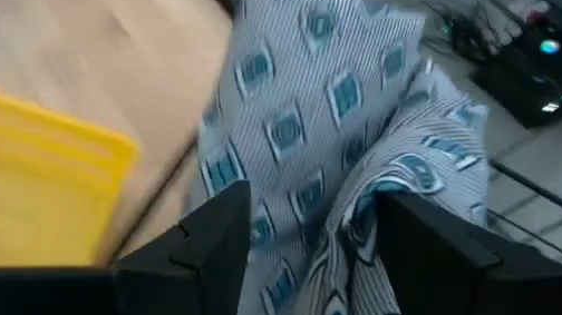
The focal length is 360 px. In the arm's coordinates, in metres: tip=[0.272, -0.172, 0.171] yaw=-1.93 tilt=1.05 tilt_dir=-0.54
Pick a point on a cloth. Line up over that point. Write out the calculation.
Cloth: at (340, 120)
Where the gripper would land: (266, 247)
Offset right in the image ≈ 0.017 m
Offset up in the image ≈ 0.037 m
Image right, in the arm's axes = (cos(yaw), sin(yaw)) = (cos(-1.93), sin(-1.93)) = (-0.352, -0.936)
Image up, in the arm's axes = (-sin(yaw), cos(yaw)) = (0.936, -0.352)
Move = offset right × image right + offset up × image up = 0.017 × (-0.352, -0.936) + 0.037 × (0.936, -0.352) = (0.029, -0.029) m
New position = tip + move = (0.272, -0.172) + (0.029, -0.029) = (0.301, -0.201) m
Distance to move = √(0.029² + (-0.029)²) = 0.041 m
Already lined up (within 0.02 m)? 0.041 ≥ 0.02, so no
